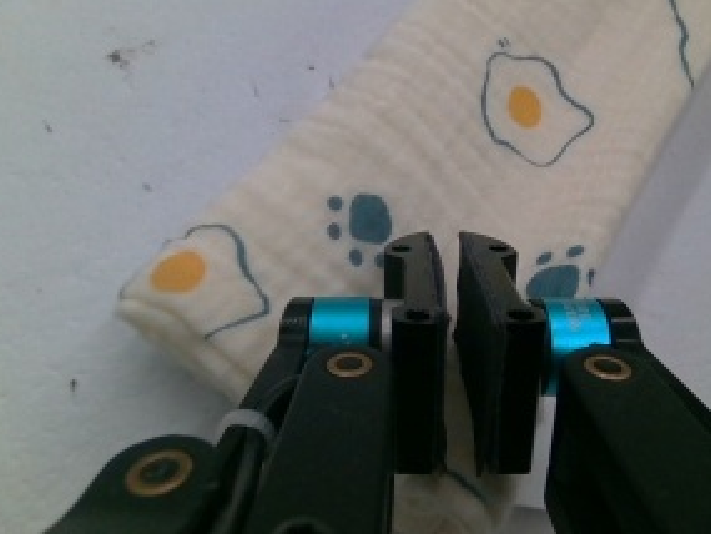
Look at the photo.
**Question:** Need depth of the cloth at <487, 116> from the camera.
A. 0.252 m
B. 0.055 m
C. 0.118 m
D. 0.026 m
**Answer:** C

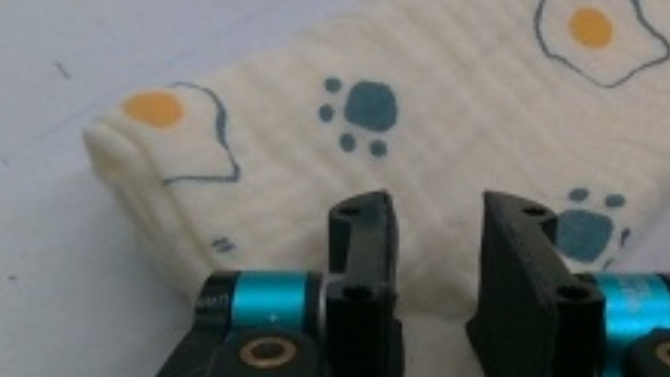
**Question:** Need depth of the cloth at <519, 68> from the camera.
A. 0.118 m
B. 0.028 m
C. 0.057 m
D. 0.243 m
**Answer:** A

